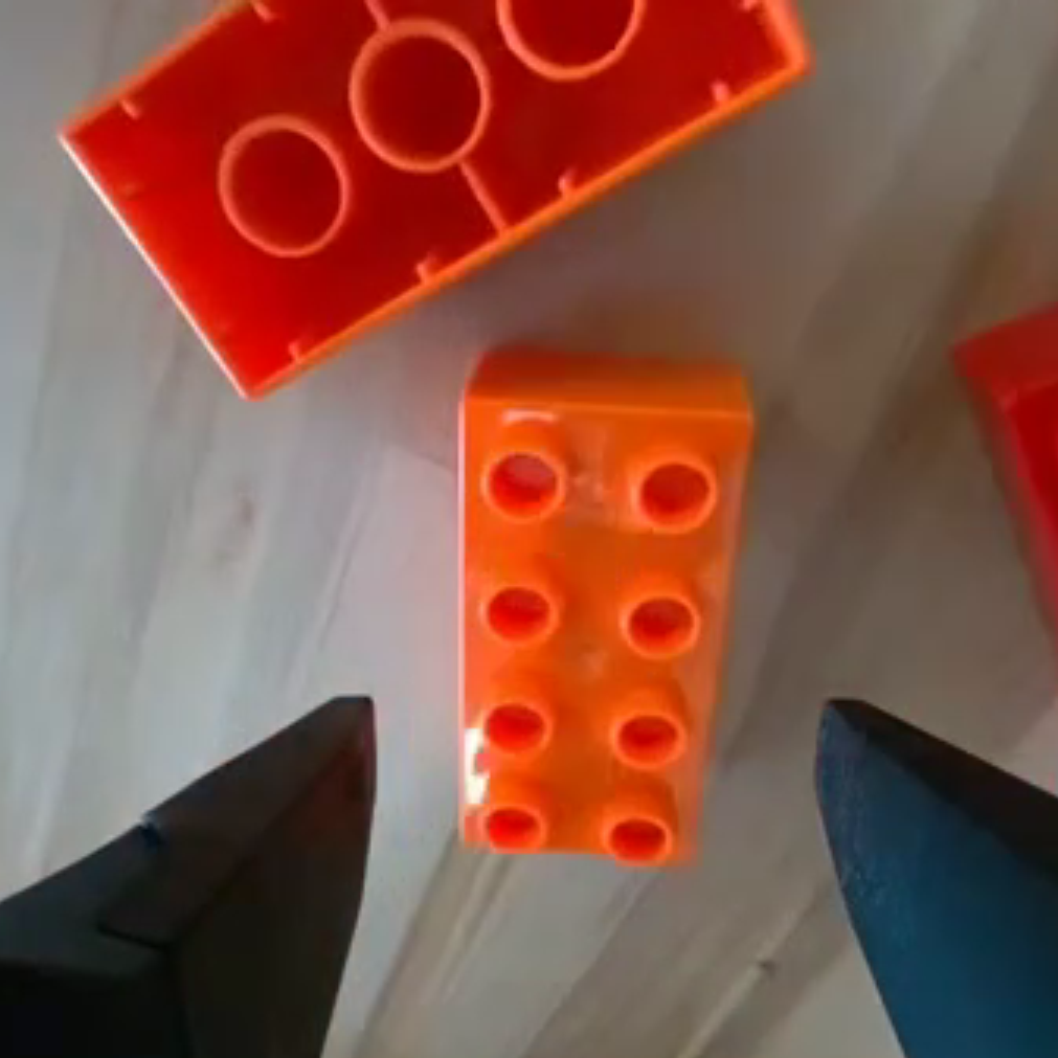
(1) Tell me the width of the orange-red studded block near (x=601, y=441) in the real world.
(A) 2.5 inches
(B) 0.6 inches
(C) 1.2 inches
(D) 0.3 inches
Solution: (C) 1.2 inches
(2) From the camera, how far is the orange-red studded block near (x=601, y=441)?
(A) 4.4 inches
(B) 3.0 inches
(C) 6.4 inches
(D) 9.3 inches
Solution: (A) 4.4 inches
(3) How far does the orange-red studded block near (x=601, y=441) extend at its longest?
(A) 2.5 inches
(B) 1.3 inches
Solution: (A) 2.5 inches
